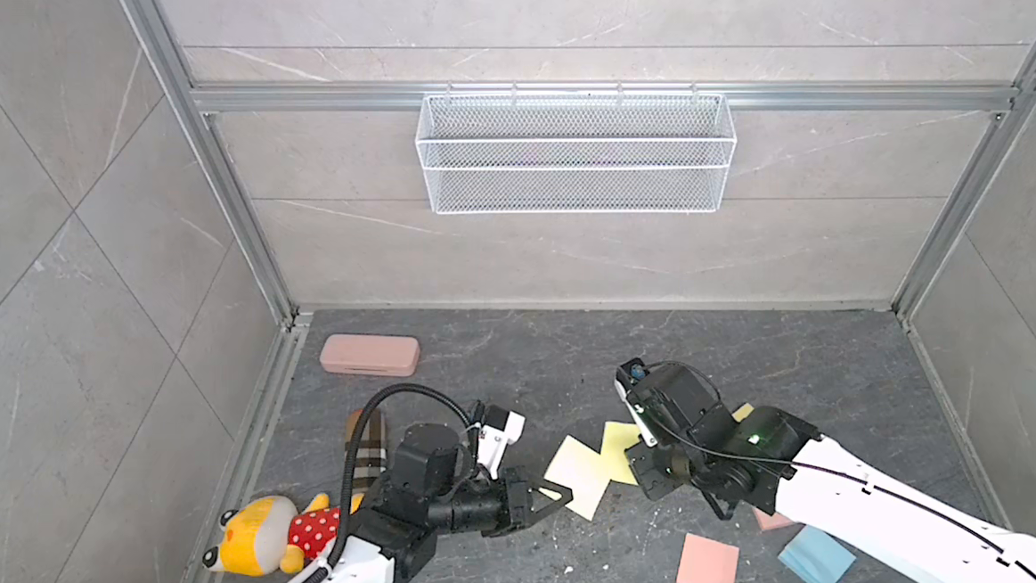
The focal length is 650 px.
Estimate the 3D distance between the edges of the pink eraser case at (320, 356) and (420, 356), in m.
0.174
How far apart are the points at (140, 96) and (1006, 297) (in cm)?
128.9
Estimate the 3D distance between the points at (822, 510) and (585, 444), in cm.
34.1
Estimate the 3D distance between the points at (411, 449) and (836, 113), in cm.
79.9
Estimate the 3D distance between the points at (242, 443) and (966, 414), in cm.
124.2
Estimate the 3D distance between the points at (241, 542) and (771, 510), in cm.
68.4
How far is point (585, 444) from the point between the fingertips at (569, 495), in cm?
6.5
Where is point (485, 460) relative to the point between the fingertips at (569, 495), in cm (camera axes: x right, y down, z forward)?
-9.8, -4.7, -3.1
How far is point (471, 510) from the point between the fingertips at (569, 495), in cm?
13.5
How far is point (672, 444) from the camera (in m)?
0.614
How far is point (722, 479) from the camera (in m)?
0.549
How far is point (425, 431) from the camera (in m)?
0.677
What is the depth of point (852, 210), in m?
1.103
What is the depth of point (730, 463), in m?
0.550
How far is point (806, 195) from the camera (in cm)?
108.7
